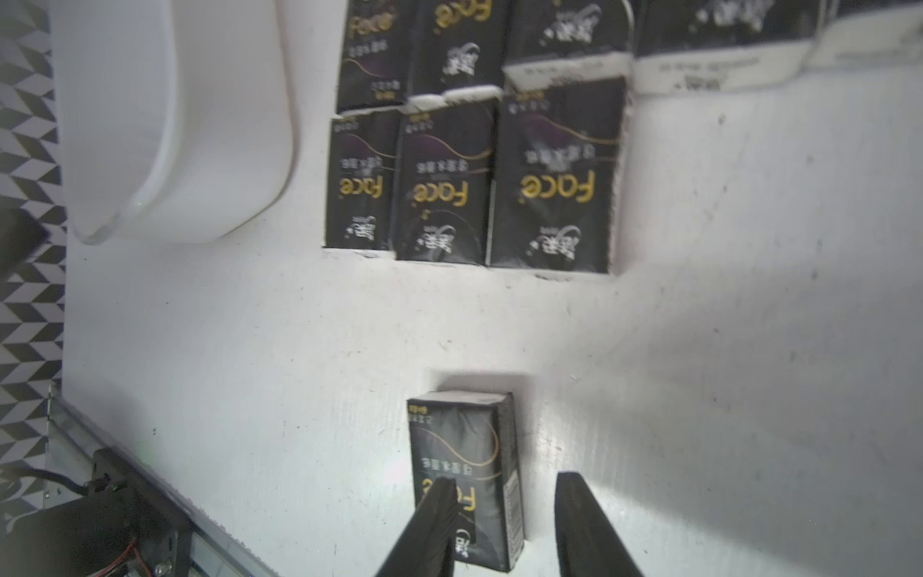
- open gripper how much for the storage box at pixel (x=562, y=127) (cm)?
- Approximately 4.2 centimeters.
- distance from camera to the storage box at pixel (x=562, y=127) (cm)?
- Approximately 10.9 centimeters.
